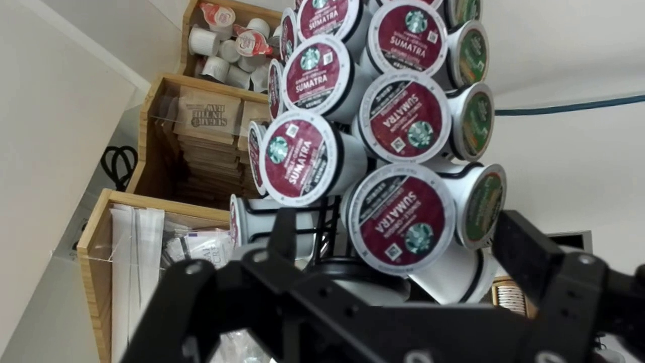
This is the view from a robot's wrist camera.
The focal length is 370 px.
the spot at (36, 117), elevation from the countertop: 20.0 cm.
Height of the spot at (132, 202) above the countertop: 27.5 cm.
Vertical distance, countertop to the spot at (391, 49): 23.4 cm.
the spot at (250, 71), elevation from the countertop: 4.4 cm.
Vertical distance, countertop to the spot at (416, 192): 30.7 cm.
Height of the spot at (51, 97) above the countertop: 17.3 cm.
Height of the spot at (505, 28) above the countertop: 0.0 cm.
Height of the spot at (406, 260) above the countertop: 33.6 cm.
